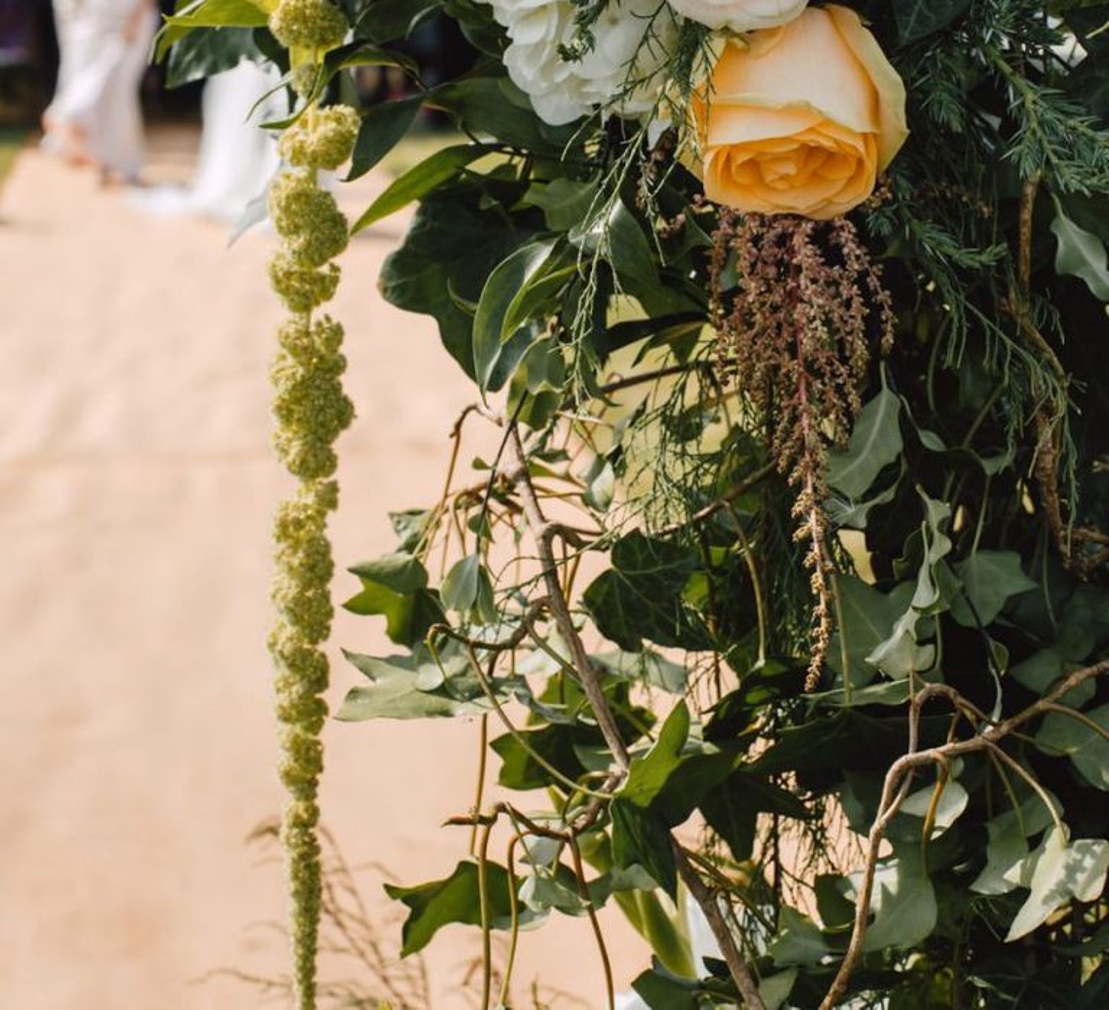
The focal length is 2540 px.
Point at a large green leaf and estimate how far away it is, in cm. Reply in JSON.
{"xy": [449, 261], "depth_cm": 109.1}
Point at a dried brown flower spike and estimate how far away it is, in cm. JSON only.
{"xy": [797, 357], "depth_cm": 97.5}
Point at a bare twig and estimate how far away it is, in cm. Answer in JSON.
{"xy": [560, 599], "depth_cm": 105.6}
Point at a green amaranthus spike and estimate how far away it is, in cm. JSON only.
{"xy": [305, 462], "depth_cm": 106.0}
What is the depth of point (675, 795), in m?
1.035
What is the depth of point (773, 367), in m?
1.000
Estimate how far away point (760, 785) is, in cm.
109.5
